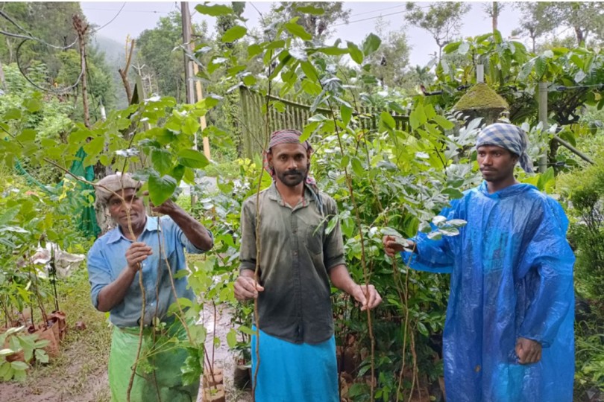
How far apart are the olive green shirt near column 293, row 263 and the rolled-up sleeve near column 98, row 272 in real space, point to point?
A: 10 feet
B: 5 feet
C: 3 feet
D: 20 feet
C
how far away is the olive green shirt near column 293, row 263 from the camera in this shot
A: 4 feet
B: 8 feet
B
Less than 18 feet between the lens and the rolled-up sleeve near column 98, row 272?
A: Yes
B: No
A
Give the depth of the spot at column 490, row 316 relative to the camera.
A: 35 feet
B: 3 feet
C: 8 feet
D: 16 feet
C
